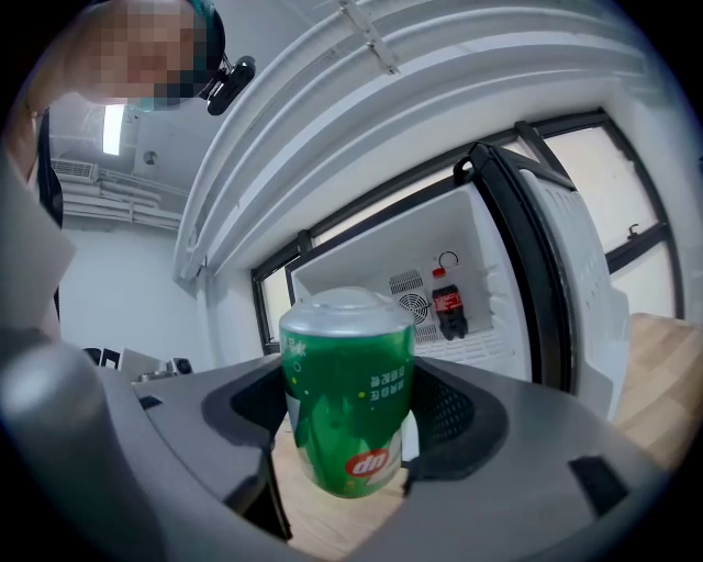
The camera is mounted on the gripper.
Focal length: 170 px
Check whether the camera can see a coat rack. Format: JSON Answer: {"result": false}
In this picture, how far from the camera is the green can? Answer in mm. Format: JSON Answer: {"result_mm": 55}
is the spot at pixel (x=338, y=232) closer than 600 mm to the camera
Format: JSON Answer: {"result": false}
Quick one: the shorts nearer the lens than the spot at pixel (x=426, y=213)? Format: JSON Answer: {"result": null}
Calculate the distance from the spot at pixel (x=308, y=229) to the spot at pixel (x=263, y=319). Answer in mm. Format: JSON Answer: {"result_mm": 1072}
